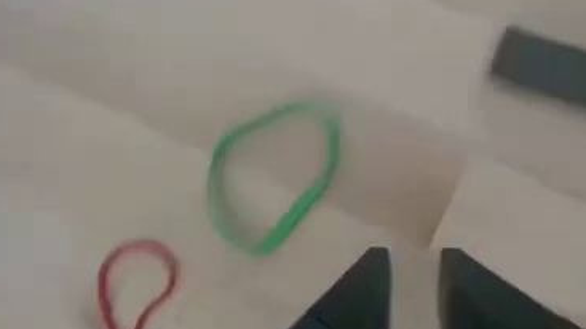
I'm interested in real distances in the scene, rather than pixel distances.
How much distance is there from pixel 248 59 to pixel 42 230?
4.66 inches

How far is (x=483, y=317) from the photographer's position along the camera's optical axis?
0.232ft

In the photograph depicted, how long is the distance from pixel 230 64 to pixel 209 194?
5.5cm

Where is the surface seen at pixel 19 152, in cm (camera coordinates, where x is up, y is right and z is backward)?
(0.5, -11.7, -24.3)

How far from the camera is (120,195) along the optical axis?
0.234 metres

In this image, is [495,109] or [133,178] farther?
[133,178]

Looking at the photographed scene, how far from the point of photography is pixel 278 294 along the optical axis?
0.727ft

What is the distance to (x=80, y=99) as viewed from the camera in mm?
236

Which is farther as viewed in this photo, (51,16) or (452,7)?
(51,16)

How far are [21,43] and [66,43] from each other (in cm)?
2.0

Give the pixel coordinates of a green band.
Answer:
(273,173)

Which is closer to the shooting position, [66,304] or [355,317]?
[355,317]

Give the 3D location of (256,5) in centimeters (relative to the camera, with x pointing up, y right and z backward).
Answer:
(6.5, -1.4, -22.0)

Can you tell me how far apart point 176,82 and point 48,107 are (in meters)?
0.058

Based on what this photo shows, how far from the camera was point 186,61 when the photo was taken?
0.743 feet

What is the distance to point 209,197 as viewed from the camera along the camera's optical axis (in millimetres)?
226

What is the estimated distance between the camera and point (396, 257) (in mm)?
211

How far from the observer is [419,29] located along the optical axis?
20.7 cm
